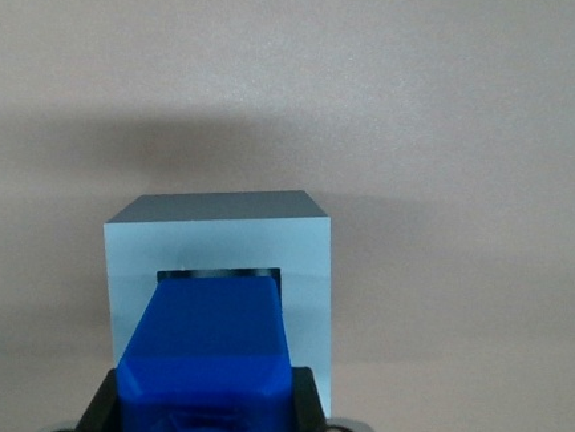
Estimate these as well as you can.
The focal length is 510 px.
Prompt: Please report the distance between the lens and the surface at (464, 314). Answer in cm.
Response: 30.4 cm.

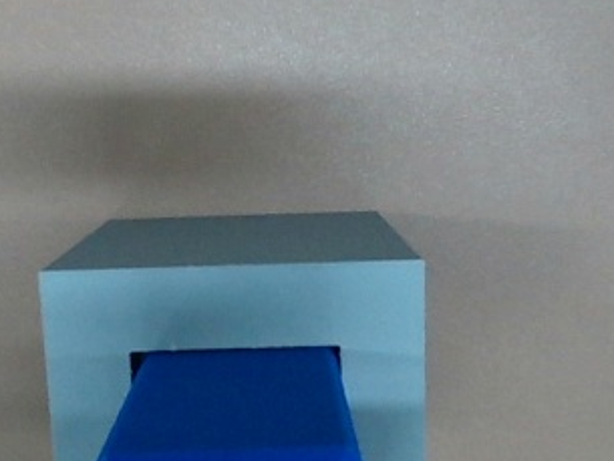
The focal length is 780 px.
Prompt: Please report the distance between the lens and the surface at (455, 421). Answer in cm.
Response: 27.3 cm.

